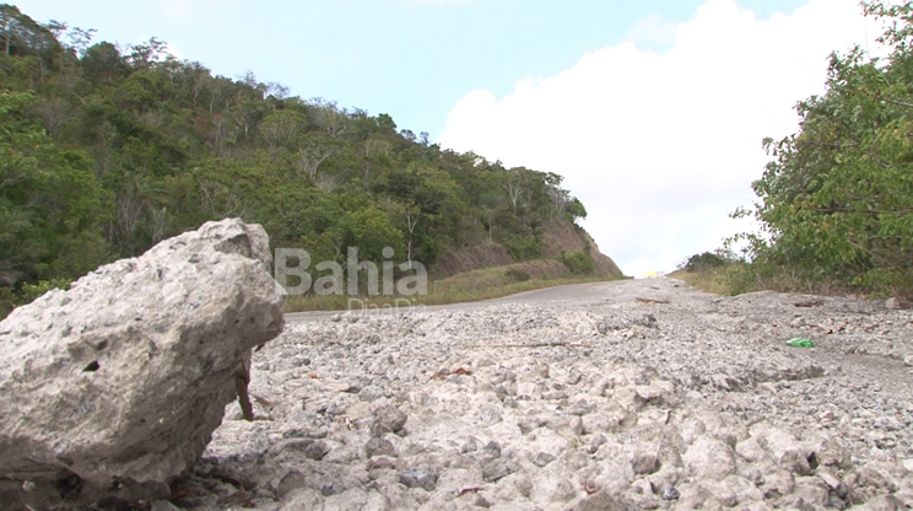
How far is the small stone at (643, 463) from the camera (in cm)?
391.4
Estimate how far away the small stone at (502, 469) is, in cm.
396.3
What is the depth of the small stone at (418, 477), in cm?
374.6
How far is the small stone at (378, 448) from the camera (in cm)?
419.9
